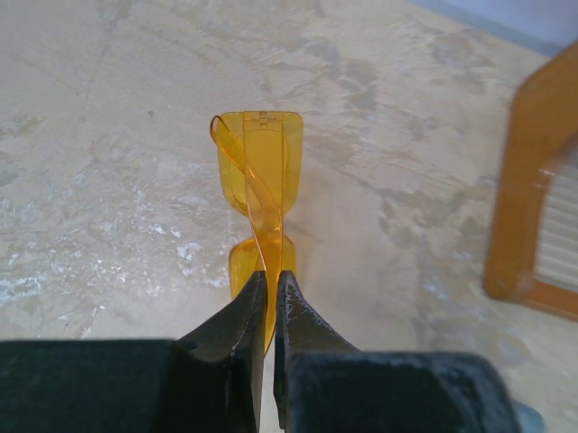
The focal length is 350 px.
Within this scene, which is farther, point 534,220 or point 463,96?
point 463,96

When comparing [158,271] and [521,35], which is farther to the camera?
[521,35]

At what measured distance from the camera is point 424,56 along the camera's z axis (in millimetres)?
309

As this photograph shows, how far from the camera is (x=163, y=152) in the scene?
0.267 m

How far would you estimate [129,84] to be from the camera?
0.274 meters

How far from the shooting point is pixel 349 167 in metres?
0.281

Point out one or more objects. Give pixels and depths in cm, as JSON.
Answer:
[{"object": "sunglasses", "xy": [262, 171], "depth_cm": 17.2}]

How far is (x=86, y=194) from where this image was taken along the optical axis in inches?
10.05

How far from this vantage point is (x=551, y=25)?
32.2cm

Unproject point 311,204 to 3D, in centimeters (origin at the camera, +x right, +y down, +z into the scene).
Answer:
(1.4, -1.2, 27.2)

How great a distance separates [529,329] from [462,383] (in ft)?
0.989

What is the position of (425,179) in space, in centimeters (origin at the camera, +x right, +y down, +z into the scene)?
(10.8, -3.3, 28.7)

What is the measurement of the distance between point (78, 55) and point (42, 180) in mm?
104

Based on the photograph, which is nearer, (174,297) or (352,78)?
(174,297)

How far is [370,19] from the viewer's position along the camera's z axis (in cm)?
31.0

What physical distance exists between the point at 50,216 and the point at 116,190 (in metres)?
0.049

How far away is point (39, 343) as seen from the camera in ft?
0.113

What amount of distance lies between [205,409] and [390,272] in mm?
241
